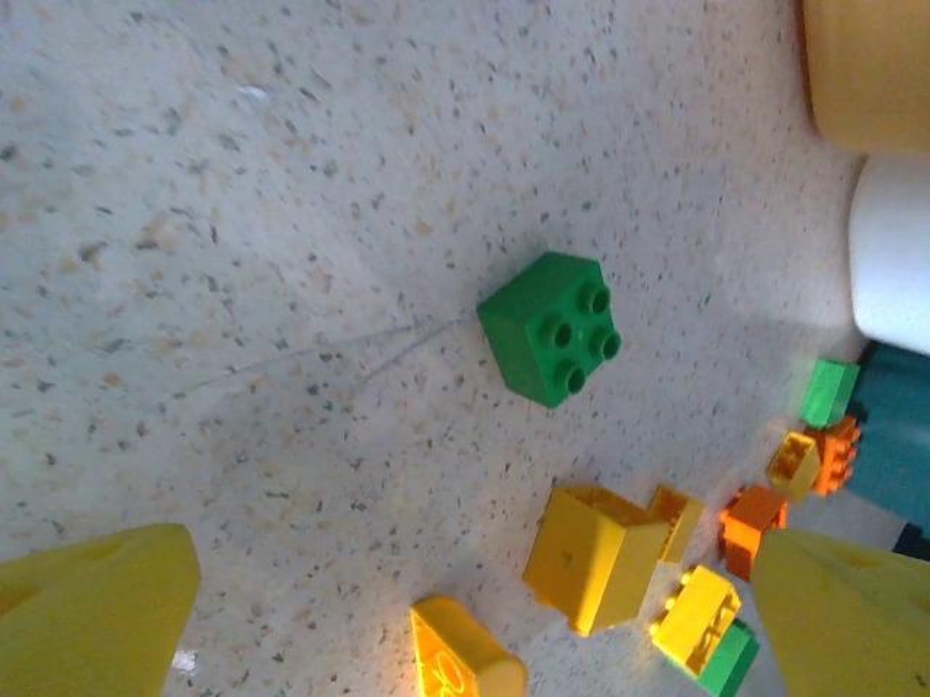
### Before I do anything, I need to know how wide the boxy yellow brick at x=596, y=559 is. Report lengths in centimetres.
About 4.2 centimeters.

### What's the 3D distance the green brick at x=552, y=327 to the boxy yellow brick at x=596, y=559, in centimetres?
Straight line: 8.9 centimeters.

